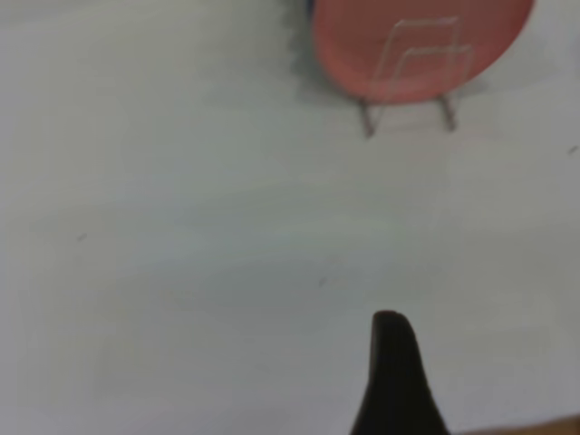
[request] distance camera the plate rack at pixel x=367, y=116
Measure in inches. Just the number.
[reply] 23.1
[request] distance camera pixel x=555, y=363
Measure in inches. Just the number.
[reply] 17.7
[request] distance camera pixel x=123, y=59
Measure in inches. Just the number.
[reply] 23.7
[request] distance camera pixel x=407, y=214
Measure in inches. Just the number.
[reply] 20.6
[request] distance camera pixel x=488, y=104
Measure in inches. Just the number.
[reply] 23.9
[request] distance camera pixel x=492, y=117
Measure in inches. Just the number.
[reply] 23.5
